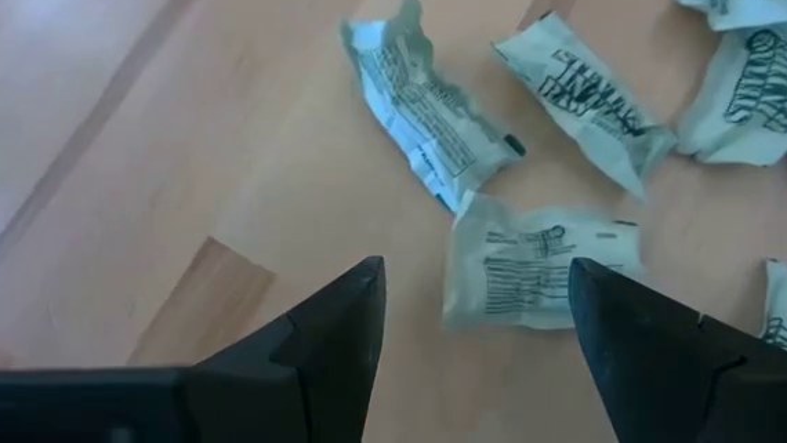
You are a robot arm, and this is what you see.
From the point of view of a person staring straight into this camera, is the pale green packet at (776, 68) toward their left or right?

left

If the arm slides the green-white paper packet at (593, 106) to the left in the image, does that move it away from or toward the pale green packet at (776, 68)?

away from

Which side should I shove the green-white paper packet at (593, 106) from, right or left, so it slides out of the frame across the closer side edge?

left

